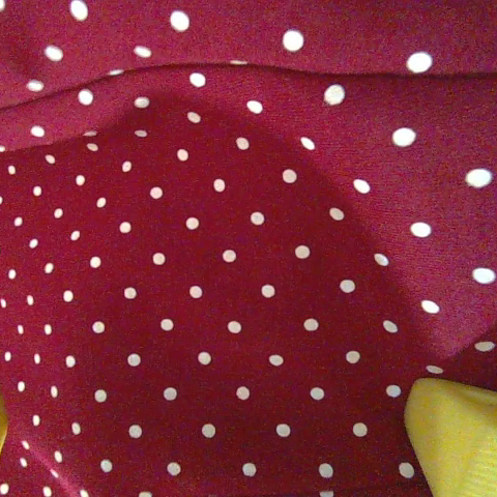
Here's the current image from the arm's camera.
how far do the fingers have to go forward to get to the dotted cloth @ [214, 269]
[cm] Digits only.
=> 2.9
Figure out if the end effector must move up or down in its own image frame to point at the dotted cloth @ [214, 269].
=> up
